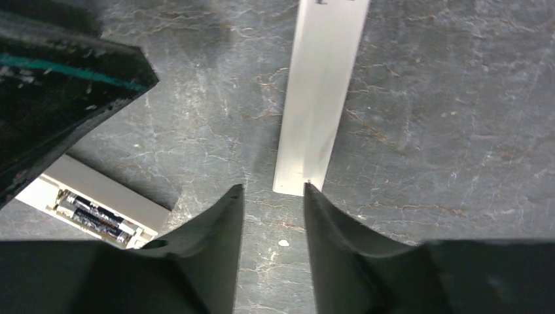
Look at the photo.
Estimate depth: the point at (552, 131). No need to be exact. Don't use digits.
Fourteen centimetres.
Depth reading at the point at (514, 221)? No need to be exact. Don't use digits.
Seventeen centimetres.
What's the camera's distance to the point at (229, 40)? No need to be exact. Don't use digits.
Thirteen centimetres.
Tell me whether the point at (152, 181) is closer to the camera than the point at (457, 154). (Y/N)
N.
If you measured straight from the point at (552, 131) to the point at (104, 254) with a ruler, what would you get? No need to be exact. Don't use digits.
Nineteen centimetres.
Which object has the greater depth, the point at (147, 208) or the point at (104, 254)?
The point at (147, 208).
